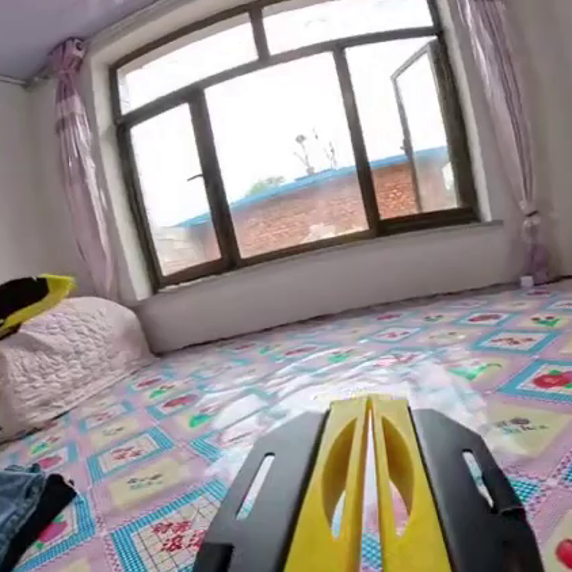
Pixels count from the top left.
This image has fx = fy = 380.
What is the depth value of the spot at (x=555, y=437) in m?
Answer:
0.47
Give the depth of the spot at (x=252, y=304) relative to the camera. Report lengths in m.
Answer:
2.22
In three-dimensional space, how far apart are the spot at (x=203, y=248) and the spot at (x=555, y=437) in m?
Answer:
2.28
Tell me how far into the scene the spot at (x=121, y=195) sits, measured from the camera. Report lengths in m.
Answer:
2.45
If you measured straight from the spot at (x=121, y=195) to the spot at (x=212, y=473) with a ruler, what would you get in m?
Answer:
2.21
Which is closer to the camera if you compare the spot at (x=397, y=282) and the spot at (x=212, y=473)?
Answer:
spot at (x=212, y=473)
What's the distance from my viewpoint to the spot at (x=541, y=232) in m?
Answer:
1.79
